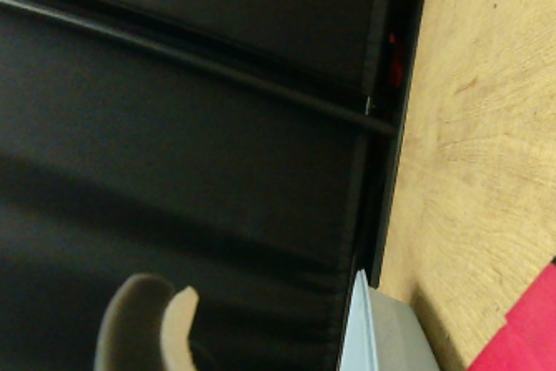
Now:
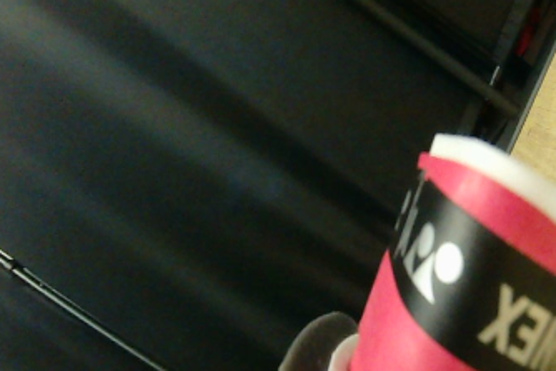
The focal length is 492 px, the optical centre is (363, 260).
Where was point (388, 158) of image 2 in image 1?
[292, 203]
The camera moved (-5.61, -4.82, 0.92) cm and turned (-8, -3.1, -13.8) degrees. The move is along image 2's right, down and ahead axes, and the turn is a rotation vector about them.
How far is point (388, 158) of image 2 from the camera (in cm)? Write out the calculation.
Same point in image 1: (292, 203)
Lens distortion: small
With the camera's turn undone = (292, 203) rotated by (8, 3.1, 13.8) degrees = (341, 120)
Shift in x = 341 − 388 = -47 px
Pixels from centre = 341 − 363 = -22 px
Depth = (focal length × move right − pixels from centre × move ahead) ÷ shift = (492 × (-5.61) − (-22) × 0.92) ÷ (-47) = (-2760.12 − (-20.24)) ÷ (-47) = -2739.88 ÷ (-47) = 58.3 cm
